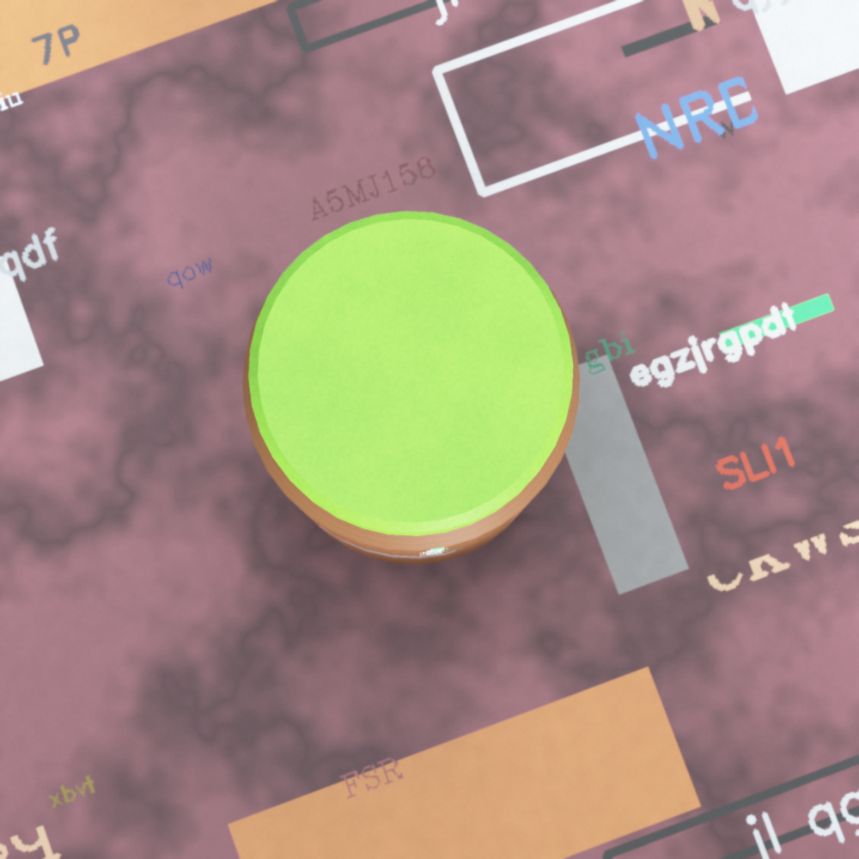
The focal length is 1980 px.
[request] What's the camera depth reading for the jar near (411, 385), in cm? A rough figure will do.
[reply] 40 cm
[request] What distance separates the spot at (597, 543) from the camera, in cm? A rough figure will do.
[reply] 52 cm
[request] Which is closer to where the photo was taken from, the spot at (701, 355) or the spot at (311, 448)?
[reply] the spot at (311, 448)
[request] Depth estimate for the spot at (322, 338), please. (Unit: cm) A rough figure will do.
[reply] 40 cm
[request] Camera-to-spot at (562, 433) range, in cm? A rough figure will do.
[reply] 41 cm
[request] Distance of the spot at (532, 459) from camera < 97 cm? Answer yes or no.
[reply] yes
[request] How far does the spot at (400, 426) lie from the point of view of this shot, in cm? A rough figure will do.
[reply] 40 cm
